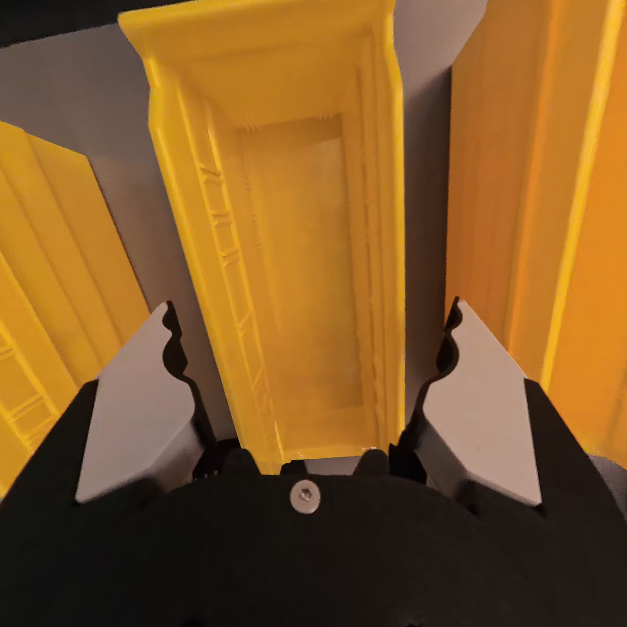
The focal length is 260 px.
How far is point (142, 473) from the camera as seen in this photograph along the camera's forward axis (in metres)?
0.058

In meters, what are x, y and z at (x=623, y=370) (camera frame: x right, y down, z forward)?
(0.206, 0.038, 0.174)

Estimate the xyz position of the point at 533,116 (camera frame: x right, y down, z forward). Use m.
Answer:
(0.091, -0.081, 0.109)

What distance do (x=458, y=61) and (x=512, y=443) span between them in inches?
8.88

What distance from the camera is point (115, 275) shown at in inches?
8.37

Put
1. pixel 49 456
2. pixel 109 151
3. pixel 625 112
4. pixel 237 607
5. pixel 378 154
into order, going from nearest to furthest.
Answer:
1. pixel 237 607
2. pixel 49 456
3. pixel 378 154
4. pixel 625 112
5. pixel 109 151

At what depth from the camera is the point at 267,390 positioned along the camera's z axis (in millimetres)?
211

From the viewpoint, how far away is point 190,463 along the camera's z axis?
70mm

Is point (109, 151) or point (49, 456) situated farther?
point (109, 151)

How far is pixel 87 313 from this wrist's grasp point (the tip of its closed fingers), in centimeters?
15.5

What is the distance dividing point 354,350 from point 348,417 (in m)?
0.070

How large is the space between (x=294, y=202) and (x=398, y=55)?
0.390 ft

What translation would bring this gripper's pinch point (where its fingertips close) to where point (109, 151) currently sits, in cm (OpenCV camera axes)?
(-15.8, -11.2, 5.2)

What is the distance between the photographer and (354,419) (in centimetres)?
26.4

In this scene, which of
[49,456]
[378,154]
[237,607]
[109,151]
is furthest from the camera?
[109,151]

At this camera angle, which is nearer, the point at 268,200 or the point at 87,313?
the point at 87,313

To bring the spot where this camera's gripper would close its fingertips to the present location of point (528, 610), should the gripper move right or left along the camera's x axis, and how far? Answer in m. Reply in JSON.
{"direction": "right", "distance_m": 0.032}

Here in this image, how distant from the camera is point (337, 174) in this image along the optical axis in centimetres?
20.6

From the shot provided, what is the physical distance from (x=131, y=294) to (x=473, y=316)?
25.4 centimetres

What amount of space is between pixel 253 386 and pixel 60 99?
0.834 feet

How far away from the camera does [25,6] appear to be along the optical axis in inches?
6.93

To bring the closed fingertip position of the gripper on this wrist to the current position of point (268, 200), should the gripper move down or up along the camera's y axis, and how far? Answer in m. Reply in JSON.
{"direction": "up", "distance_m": 0.077}

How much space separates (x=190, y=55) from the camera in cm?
11.6

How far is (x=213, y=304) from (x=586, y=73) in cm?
17.1

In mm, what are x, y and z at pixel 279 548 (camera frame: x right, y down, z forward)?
(-6, 39, 44)

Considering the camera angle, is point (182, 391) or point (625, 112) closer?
point (182, 391)

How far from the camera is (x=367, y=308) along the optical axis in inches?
7.88
